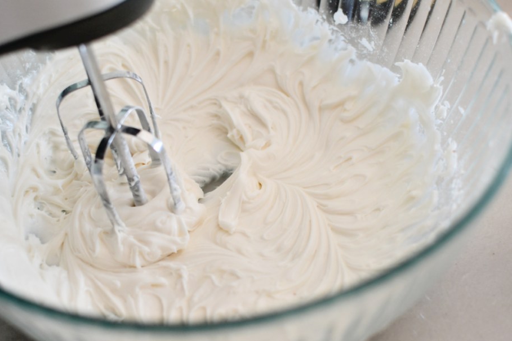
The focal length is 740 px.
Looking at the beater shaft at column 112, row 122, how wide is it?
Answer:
~0.2 in
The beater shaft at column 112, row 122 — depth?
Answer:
~18.8 in
